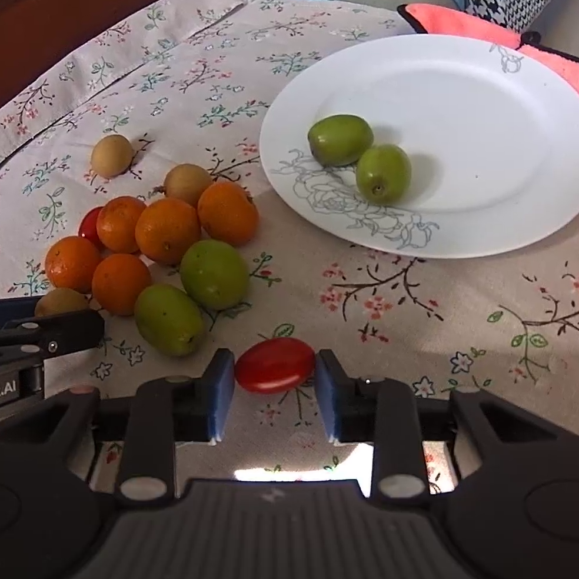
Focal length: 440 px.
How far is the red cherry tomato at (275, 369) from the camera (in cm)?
14.9
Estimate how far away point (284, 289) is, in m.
0.199
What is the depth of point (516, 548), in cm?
4.0
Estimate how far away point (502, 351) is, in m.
0.160
